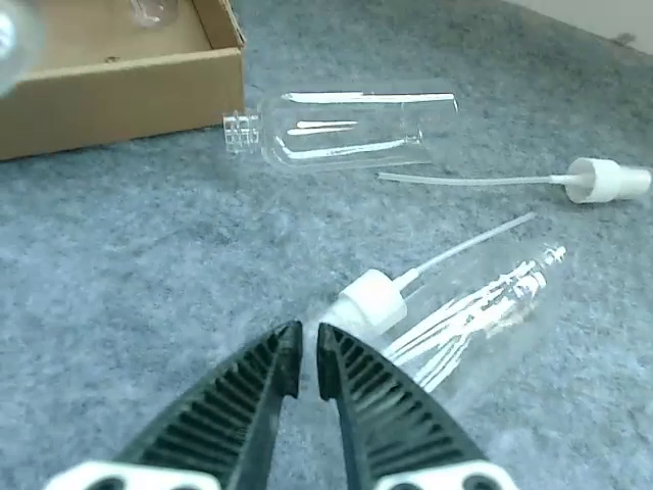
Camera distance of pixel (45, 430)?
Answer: About 15.3 cm
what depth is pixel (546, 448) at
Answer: About 16.9 cm
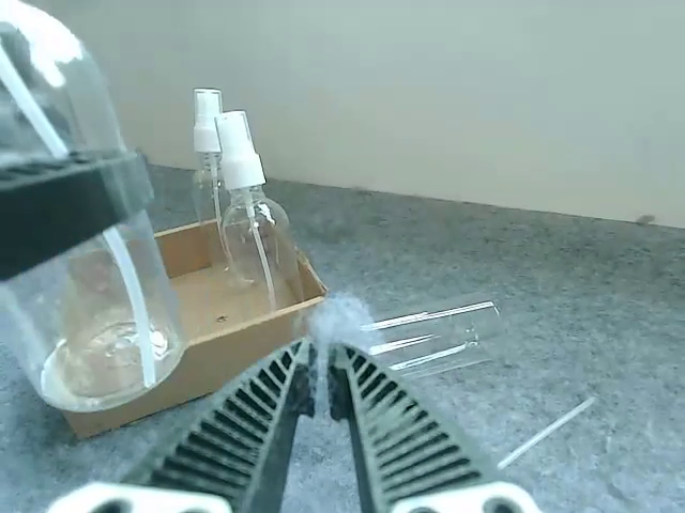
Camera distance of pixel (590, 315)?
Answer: About 31.9 cm
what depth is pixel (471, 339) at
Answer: About 30.9 cm
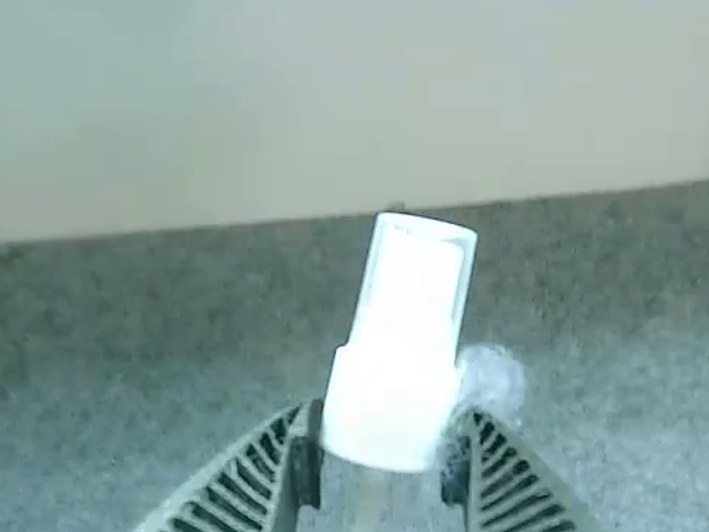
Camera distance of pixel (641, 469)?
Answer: About 33.9 cm
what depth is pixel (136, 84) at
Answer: About 36.5 cm
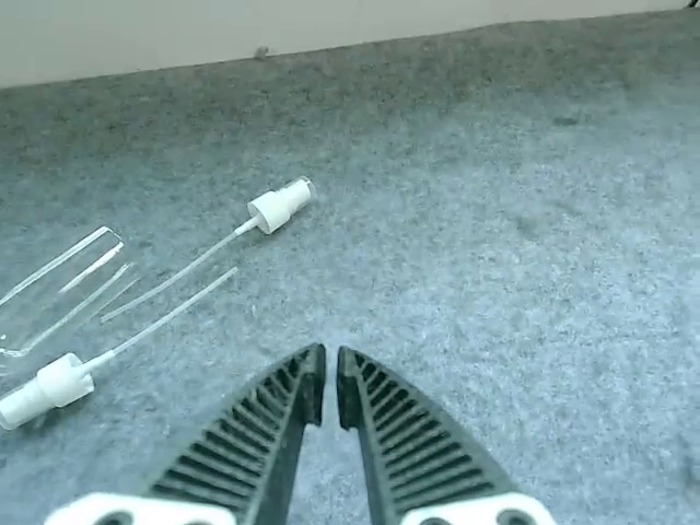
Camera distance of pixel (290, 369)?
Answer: About 12.2 cm
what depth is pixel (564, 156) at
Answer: About 34.8 cm
